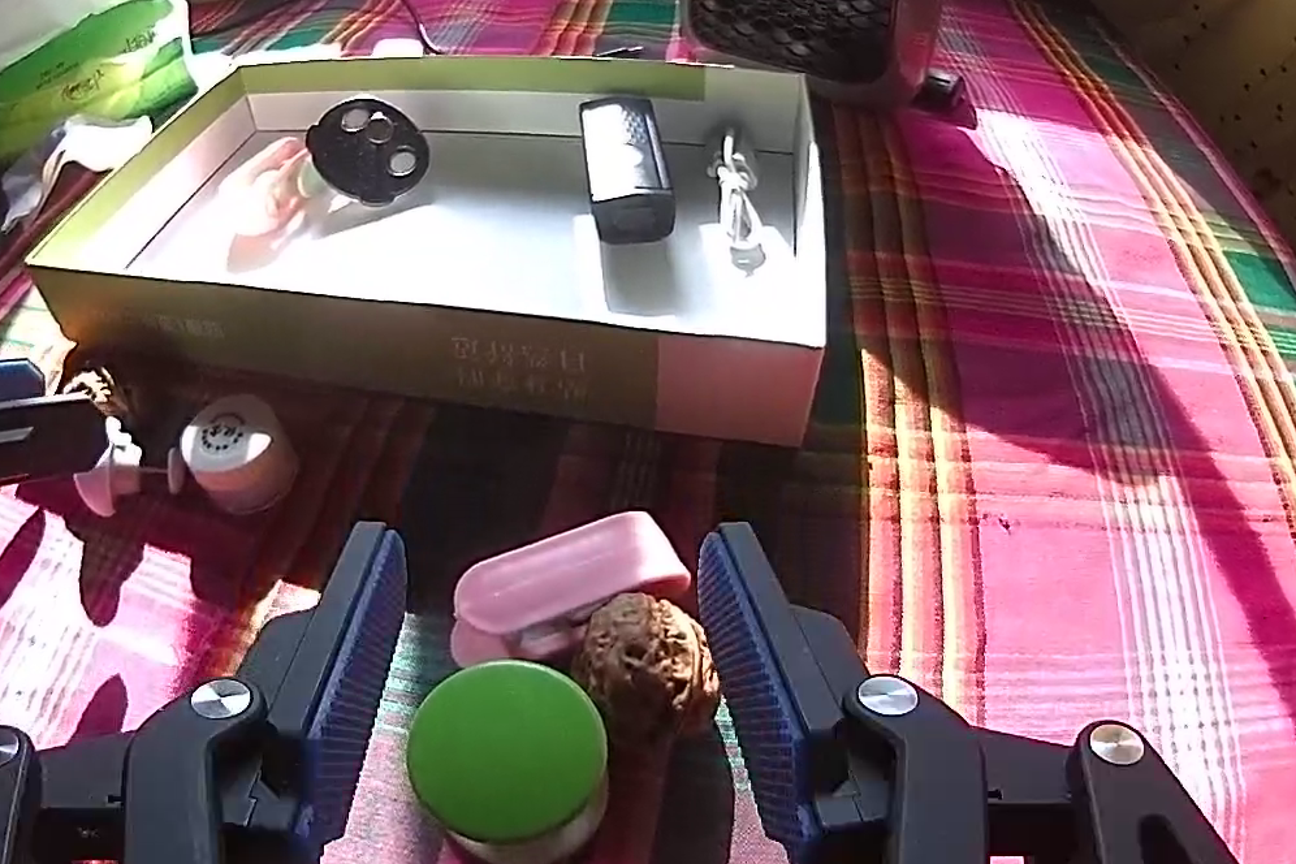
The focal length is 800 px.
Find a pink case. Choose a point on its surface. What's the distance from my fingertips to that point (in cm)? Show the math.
Where the fingertips would meet: pixel (550, 563), depth ≈ 12.9 cm
Pink case: pixel (525, 605), depth ≈ 14.7 cm
Ahead = object depth − fingertip depth = 14.7 − 12.9 = 1.8 cm
Right of the fingertips ≈ -0.5 cm
Down from the fingertips ≈ 1.4 cm
Distance = √(ahead² + right² + down²) = √(1.8² + (-0.5)² + 1.4²) = 2.3 cm
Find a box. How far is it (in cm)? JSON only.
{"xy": [459, 323], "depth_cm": 19.0}
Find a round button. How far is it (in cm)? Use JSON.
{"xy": [502, 746], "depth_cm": 12.1}
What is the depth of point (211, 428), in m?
0.193
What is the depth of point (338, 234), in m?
0.278
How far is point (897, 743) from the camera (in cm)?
6.9
